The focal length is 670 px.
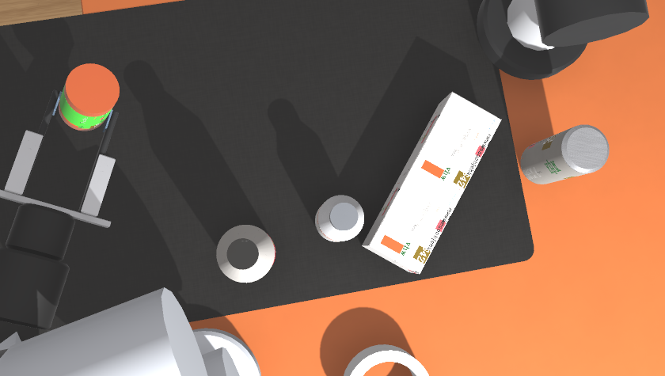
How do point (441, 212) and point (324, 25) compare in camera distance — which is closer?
point (441, 212)

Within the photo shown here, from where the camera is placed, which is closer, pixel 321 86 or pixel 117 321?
pixel 117 321

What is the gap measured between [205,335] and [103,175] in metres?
0.216

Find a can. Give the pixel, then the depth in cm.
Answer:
(565, 155), 72.1 cm

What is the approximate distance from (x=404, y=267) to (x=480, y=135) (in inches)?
6.96

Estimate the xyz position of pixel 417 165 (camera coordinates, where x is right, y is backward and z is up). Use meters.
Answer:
(0.098, -0.774, 0.025)

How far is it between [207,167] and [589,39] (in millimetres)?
464

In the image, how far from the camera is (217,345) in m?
0.771

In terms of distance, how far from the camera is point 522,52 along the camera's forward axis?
82.9 cm

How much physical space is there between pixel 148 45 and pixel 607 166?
23.55 inches

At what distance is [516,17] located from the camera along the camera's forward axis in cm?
80.1

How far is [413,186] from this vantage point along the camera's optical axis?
77.1 cm

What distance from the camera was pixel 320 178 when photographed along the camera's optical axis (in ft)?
2.727

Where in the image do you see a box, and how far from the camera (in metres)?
(431, 183), 0.773 metres

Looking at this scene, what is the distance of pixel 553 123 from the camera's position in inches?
33.88

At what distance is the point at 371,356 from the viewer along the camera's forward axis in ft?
2.524

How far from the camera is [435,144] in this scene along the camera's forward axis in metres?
0.778

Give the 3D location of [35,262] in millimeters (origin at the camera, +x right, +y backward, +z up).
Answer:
(-283, -641, -71)

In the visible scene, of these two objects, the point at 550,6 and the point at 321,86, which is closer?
the point at 550,6

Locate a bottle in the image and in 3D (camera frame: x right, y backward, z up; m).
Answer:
(340, 218), at (0.008, -0.717, -0.033)
